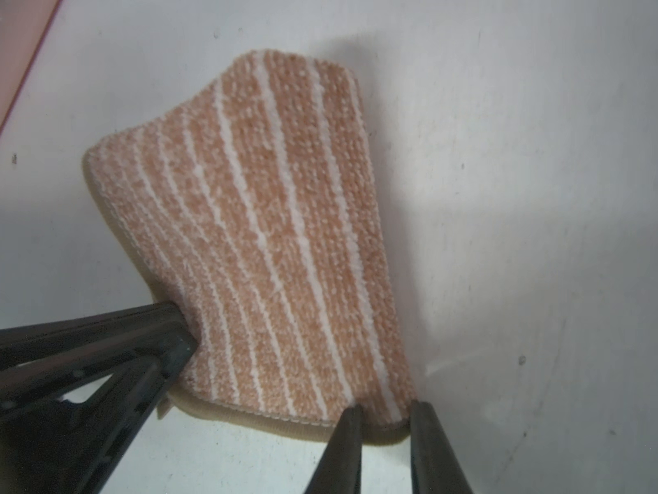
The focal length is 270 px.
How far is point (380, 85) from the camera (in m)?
0.101
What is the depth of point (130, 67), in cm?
15.7
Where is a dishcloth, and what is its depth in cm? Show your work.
Location: (233, 189)
Edges: (212, 81), (277, 431)
Apparent span = √((277 - 212)² + (431 - 81)²) = 356 px
Actual span ≈ 11.4 cm
Distance = focal length · actual span / apparent span = 270 · 11.4 / 356 = 8.6 cm
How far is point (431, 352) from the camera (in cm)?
9.8
